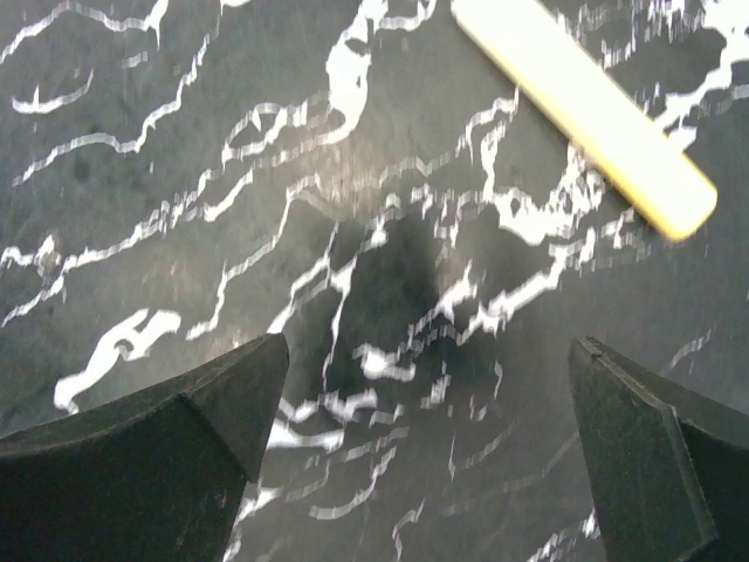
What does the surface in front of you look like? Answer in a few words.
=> Black with white marble-like veins
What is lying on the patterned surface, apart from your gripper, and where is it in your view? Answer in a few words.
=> A pale yellow stick-like object, upper right
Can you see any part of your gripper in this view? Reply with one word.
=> Yes
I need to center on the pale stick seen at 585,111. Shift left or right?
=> Right
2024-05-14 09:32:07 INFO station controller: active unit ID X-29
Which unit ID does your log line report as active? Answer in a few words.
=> X-29
